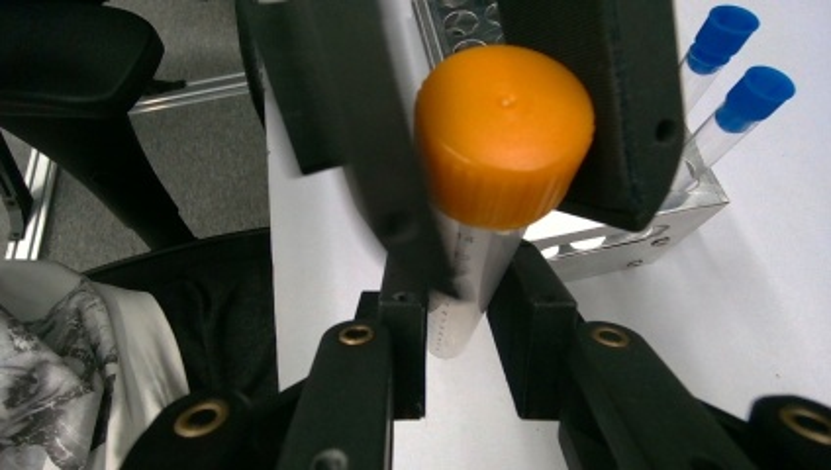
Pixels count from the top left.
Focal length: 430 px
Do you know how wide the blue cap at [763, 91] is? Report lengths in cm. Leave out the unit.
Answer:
1.4
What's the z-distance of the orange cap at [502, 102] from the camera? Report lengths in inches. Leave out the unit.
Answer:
1.8
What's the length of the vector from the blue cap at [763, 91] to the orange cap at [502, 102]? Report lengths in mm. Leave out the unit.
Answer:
146
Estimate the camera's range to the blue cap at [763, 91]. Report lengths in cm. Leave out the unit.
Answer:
14.1
